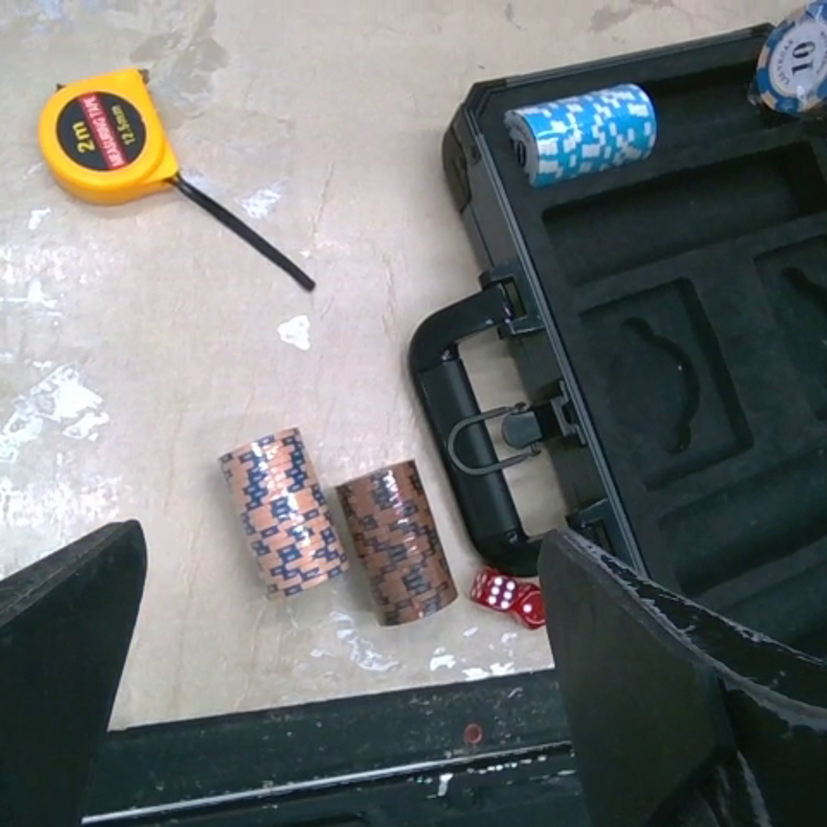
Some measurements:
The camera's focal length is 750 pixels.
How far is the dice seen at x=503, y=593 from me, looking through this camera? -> The camera is 36.3 cm from the dice seen at x=503, y=593.
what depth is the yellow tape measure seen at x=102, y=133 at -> 34.6 cm or so.
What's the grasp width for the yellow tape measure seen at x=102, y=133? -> Maybe 5.5 cm.
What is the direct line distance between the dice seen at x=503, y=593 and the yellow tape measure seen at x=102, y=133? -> The distance is about 29.0 cm.
